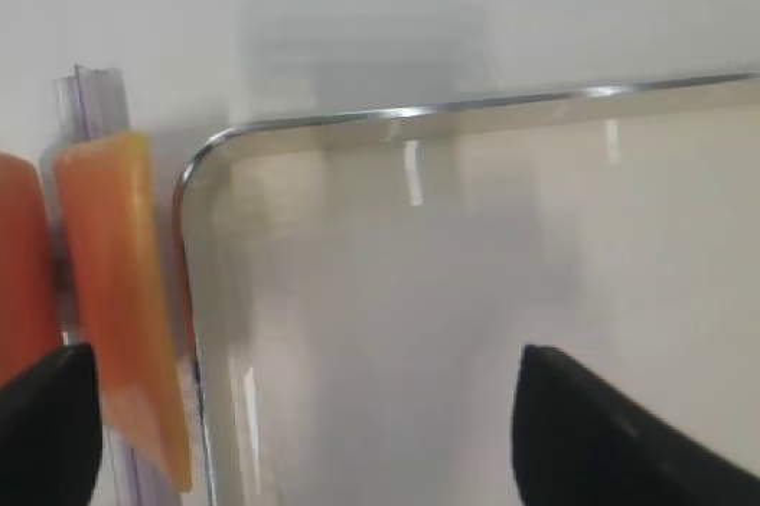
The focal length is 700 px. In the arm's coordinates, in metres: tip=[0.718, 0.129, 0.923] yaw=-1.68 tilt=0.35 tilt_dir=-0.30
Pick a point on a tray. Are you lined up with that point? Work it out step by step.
Tray: at (377, 258)
Where the gripper would land: (275, 274)
Offset right in the picture ≈ 0.037 m
Offset up in the picture ≈ 0.005 m
Picture right, in the arm's axes = (cos(yaw), sin(yaw)) = (cos(-1.68), sin(-1.68)) = (-0.109, -0.994)
Picture up, in the arm's axes = (-sin(yaw), cos(yaw)) = (0.994, -0.109)
Move = offset right × picture right + offset up × picture up = 0.037 × (-0.109, -0.994) + 0.005 × (0.994, -0.109) = (0.001, -0.037) m
Goal = tip + move = (0.718, 0.129) + (0.001, -0.037) = (0.719, 0.092) m
Distance to move = √(0.001² + (-0.037)²) = 0.037 m
Lined up (within 0.02 m)? 0.037 ≥ 0.02, so no
